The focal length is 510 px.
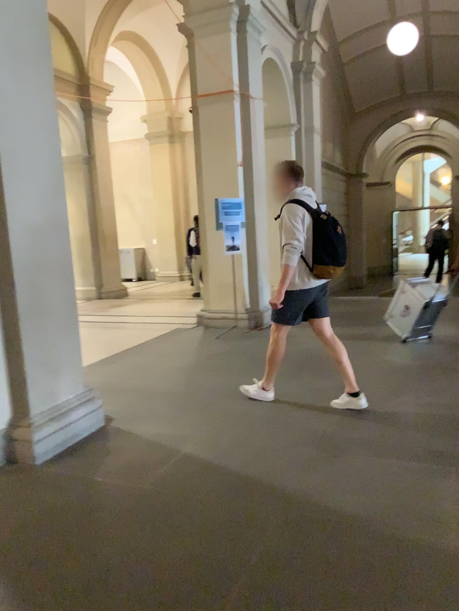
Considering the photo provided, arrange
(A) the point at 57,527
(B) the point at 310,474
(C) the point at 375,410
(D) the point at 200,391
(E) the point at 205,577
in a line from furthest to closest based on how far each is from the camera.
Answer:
(D) the point at 200,391 → (C) the point at 375,410 → (B) the point at 310,474 → (A) the point at 57,527 → (E) the point at 205,577

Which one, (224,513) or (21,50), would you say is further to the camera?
(21,50)

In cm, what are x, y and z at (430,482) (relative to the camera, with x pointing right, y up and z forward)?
(107, -96, 272)

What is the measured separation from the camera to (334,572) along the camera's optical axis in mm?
2062

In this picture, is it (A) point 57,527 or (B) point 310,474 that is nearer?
(A) point 57,527

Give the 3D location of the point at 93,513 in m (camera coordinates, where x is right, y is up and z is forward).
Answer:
(-0.70, -1.07, 2.60)

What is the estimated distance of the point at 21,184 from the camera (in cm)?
316

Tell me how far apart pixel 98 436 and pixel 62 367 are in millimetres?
552

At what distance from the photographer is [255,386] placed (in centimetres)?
422

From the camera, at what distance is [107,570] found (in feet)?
7.05

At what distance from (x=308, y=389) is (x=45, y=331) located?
2.23 metres

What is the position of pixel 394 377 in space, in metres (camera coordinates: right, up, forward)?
(1.47, -0.66, 4.54)

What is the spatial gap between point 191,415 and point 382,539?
1.92 m

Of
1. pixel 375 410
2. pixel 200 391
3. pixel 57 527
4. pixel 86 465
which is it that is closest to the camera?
pixel 57 527

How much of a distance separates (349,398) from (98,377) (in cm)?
242

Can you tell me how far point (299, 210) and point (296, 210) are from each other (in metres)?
0.02

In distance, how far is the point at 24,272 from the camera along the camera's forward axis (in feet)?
10.5

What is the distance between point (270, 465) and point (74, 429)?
139cm

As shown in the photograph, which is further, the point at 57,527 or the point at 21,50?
the point at 21,50

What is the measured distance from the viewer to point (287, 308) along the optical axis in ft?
12.8

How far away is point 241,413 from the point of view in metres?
3.90

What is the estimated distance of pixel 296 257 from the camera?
3.74m

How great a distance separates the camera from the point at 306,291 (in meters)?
3.76
